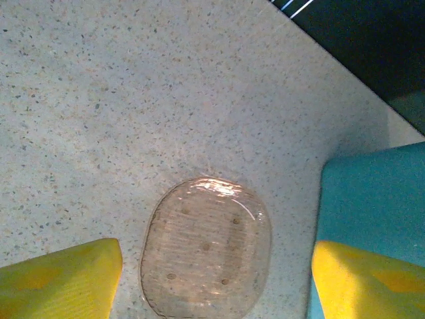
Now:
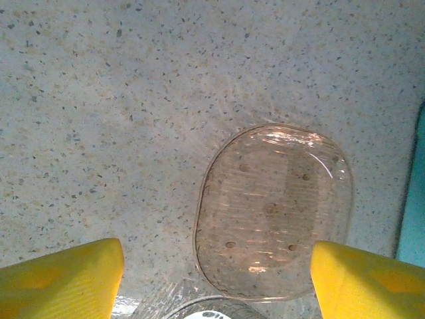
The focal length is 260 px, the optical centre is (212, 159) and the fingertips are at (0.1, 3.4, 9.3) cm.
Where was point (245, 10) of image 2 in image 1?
[190, 98]
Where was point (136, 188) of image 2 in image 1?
[95, 222]
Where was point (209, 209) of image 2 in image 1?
[154, 243]
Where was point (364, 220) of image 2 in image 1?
[286, 261]
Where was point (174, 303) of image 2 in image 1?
out of view
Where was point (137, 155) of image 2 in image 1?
[100, 196]
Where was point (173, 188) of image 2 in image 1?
[126, 224]
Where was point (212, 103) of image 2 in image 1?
[162, 159]
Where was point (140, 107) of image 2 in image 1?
[106, 159]
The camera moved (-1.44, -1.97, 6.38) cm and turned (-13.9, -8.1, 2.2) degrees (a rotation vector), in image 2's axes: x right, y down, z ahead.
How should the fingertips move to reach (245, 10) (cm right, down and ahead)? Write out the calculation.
Same point in image 1: (190, 98)
Lens distortion: small
Without the rotation = (190, 98) rotated by (13.9, 8.1, -2.2) degrees = (223, 26)
Parallax in x = 223 - 245 = -22 px
Pixels from centre = 223 - 212 = 11 px
Depth = (focal length · move right - pixels from centre · move ahead) / parallax = (260 · (-1.44) - 11 · 6.38) / (-22) = (-374.4 - 70.18) / (-22) = -444.58 / (-22) = 20.2 cm
Right of the camera = (x - centre x) · depth / focal length = (245 - 212) · 20.2 / 260 = 2.6 cm
Down from the camera = (y - centre y) · depth / focal length = (10 - 159) · 20.2 / 260 = -11.6 cm
Offset = (right, down, depth) - fingertips = (2.6, -11.6, 20.2) - (0.1, 3.4, 9.3) = (2.5, -15.0, 10.9) cm
Between the fingers? no
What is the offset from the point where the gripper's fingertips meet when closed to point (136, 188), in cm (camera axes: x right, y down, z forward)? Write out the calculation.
Same point in image 1: (95, 222)
Lens distortion: small
Without the rotation = (95, 222) rotated by (13.9, 8.1, -2.2) degrees = (141, 160)
Parallax in y = 160 - 188 = -28 px
Pixels from centre = 160 - 159 = 1 px
Depth = (focal length · move down - pixels from centre · move ahead) / parallax = (260 · (-1.97) - 1 · 6.38) / (-28) = (-512.2 - 6.38) / (-28) = -518.58 / (-28) = 18.5 cm
Right of the camera = (x - centre x) · depth / focal length = (136 - 212) · 18.5 / 260 = -5.4 cm
Down from the camera = (y - centre y) · depth / focal length = (188 - 159) · 18.5 / 260 = 2.1 cm
Offset = (right, down, depth) - fingertips = (-5.4, 2.1, 18.5) - (0.1, 3.4, 9.3) = (-5.5, -1.3, 9.2) cm
Between the fingers? no
